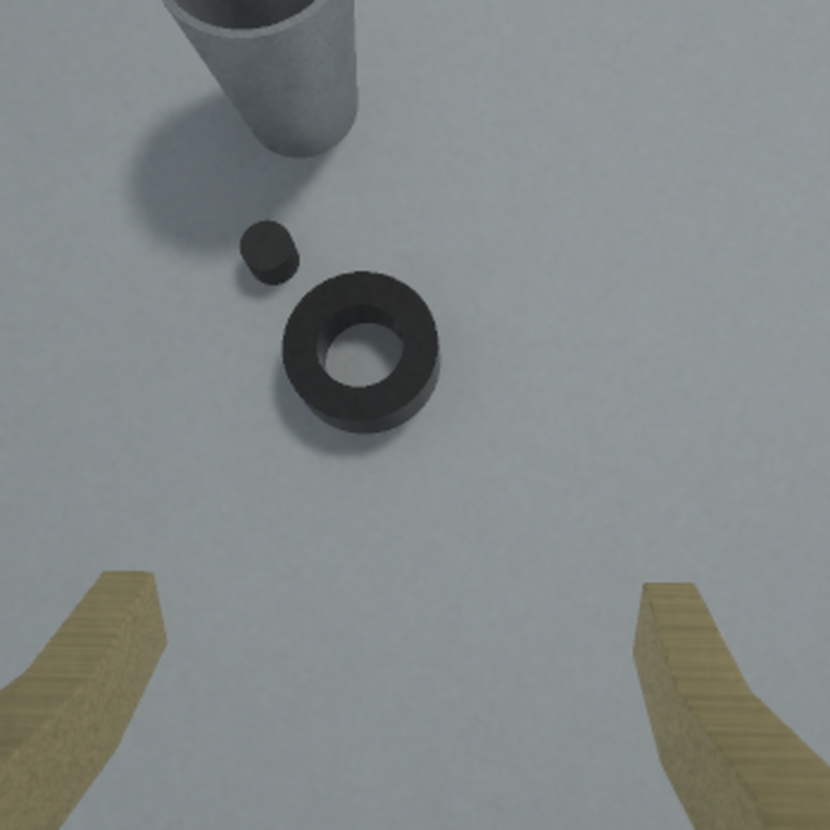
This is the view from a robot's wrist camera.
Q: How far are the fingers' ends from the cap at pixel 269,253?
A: 215 mm in a straight line.
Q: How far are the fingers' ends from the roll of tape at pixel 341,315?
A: 192 mm in a straight line.
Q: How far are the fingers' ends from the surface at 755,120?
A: 289 mm in a straight line.
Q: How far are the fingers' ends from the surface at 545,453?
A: 179 mm in a straight line.
